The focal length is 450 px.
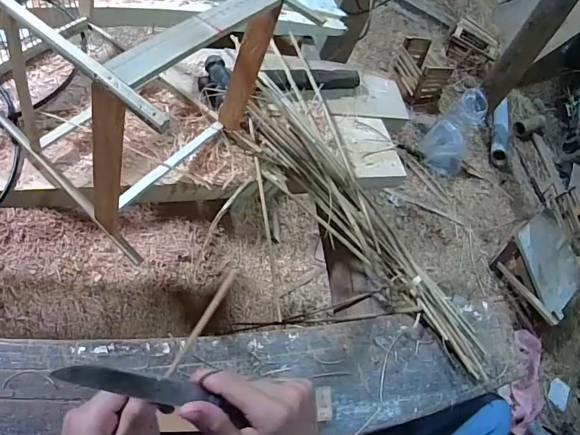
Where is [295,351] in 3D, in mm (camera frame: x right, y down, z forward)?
(11, 141, 458)

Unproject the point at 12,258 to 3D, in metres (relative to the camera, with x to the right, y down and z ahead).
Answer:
(-0.525, 0.086, 0.730)

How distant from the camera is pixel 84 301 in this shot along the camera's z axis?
30.58 inches

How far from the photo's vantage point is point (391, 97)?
2.511 feet

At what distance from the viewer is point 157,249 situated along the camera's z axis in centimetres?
90.7

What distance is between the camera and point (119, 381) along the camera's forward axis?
248 mm

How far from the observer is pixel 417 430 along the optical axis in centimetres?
63.5

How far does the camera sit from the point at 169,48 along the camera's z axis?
29.6cm

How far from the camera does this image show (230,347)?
435mm

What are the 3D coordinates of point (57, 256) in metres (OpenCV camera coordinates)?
(-0.456, 0.082, 0.791)

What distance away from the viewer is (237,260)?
102.2 centimetres

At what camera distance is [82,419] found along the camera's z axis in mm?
244
